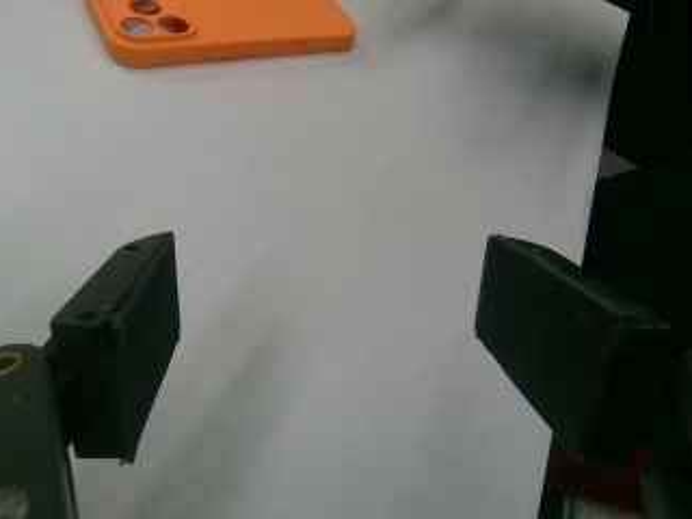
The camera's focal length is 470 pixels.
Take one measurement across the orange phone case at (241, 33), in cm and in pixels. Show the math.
True span ≈ 14.7 cm
Opposite edges: (102, 33), (353, 33)
Span in the image = 353 - 102 = 251 px
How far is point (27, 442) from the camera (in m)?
0.052
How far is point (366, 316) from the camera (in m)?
0.188
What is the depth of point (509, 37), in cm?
35.5
